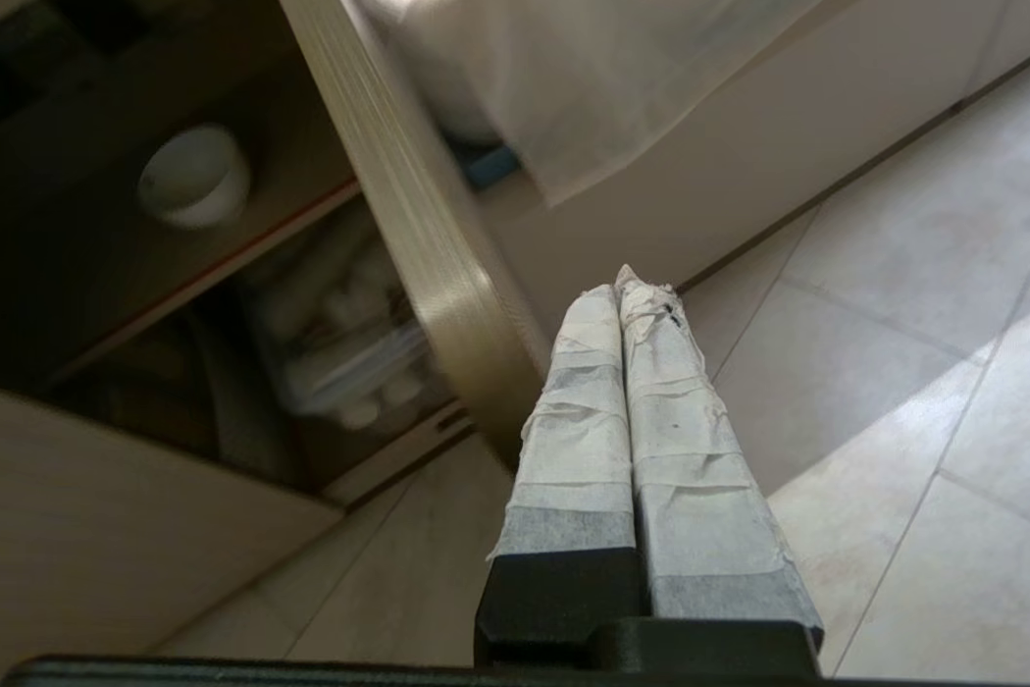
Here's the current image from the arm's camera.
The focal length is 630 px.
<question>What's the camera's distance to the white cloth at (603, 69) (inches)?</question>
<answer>About 25.8 inches</answer>
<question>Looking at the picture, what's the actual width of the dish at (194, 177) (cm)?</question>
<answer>About 12.0 centimeters</answer>
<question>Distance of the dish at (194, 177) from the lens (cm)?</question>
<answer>About 69.9 centimeters</answer>
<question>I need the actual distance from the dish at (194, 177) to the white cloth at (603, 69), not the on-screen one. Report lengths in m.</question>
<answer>About 0.468 meters</answer>
